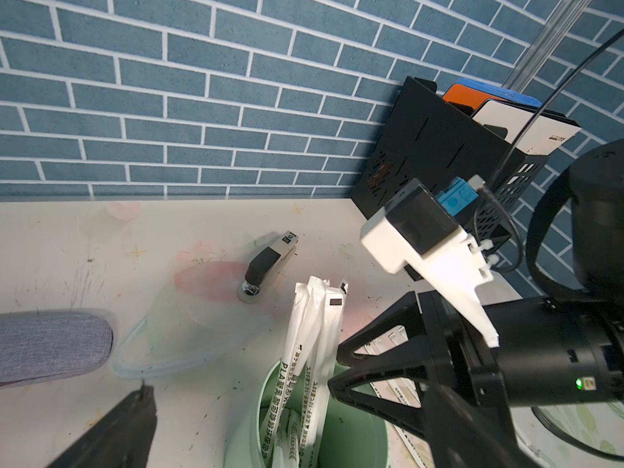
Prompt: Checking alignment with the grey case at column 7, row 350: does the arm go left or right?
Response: left

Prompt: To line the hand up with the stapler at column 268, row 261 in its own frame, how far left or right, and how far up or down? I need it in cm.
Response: left: 3.0 centimeters, down: 14.5 centimeters

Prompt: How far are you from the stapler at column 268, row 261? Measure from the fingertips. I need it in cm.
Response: 33.5 centimeters

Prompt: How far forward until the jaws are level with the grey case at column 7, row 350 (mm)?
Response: 141 millimeters

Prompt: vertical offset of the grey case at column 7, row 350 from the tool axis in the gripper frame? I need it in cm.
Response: down: 13.9 centimeters

